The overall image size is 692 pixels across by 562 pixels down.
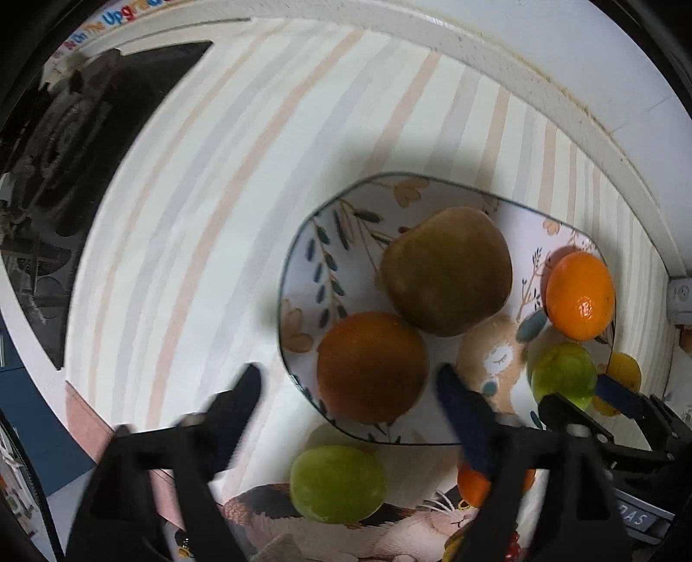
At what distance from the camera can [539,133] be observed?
0.18 metres

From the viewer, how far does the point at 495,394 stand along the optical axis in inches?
6.25

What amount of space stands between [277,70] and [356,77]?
72 mm

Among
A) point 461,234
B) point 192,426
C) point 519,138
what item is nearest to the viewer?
point 192,426

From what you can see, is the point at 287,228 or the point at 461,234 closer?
the point at 461,234

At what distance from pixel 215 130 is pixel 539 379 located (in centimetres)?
30.3

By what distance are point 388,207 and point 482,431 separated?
0.13 m

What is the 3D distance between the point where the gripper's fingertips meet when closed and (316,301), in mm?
39

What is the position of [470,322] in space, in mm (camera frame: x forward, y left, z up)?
(112, -56, -13)

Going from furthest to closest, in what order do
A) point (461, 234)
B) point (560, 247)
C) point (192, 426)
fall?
1. point (560, 247)
2. point (461, 234)
3. point (192, 426)

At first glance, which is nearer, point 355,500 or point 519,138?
point 355,500

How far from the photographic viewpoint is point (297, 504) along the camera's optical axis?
0.380ft

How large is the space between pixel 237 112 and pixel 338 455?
0.26m

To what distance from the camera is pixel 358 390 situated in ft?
0.37

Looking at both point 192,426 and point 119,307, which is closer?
point 192,426

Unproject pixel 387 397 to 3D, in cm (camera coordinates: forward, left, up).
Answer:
(11.1, -1.8, -4.6)

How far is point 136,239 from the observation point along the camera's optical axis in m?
0.16

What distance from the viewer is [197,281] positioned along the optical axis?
162 mm

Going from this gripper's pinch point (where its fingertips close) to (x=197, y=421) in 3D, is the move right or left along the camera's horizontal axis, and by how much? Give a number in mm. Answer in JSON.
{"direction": "left", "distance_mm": 49}

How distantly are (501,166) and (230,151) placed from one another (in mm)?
215

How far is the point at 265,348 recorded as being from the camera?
0.16 metres

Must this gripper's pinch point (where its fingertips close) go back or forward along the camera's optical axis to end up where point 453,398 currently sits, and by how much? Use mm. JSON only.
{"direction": "back", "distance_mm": 44}

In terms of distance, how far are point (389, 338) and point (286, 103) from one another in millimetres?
191

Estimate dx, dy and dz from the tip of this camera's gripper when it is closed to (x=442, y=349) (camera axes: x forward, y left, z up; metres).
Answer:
(0.030, -0.061, -0.001)

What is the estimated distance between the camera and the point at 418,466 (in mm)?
165

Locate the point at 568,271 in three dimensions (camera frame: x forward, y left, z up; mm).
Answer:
(134, -149, 15)

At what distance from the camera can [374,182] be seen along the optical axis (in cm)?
14.2
